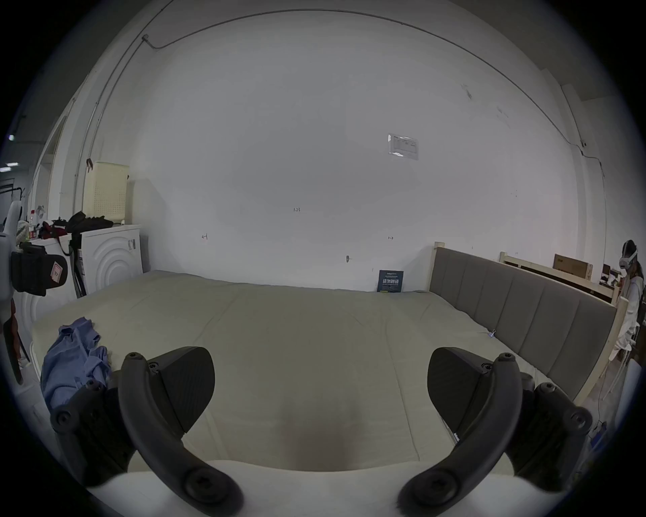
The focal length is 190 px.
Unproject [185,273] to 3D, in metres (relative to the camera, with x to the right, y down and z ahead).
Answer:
(-1.043, 0.112, 1.210)

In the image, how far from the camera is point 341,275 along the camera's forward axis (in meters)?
1.238

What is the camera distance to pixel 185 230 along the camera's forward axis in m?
1.154

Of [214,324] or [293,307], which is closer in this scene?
[214,324]

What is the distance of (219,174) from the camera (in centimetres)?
109.4

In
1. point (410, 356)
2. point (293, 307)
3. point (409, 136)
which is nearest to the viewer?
point (410, 356)

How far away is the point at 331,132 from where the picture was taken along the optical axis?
1.064m

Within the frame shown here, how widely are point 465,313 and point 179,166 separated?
6.707ft

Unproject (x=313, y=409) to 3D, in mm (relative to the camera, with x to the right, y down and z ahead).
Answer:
(-21, 335, 340)

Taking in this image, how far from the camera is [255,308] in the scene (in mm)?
790

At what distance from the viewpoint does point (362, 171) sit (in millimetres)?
1119

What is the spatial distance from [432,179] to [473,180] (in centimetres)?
42.2

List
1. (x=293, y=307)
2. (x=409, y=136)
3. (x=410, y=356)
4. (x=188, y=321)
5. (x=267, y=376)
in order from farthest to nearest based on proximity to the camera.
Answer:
(x=409, y=136) → (x=293, y=307) → (x=188, y=321) → (x=410, y=356) → (x=267, y=376)

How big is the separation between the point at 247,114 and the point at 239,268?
3.556 feet

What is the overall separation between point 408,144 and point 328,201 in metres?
0.705

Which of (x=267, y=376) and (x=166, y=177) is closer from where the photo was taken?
(x=267, y=376)

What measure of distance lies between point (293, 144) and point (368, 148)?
487 millimetres

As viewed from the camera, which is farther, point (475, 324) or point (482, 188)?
point (482, 188)

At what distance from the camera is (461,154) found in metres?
1.088

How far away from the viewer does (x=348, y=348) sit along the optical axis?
1.887 ft

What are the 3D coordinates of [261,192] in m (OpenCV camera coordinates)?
(-0.393, -0.419, 1.128)

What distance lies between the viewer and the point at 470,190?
1142mm

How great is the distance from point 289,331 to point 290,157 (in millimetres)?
1007
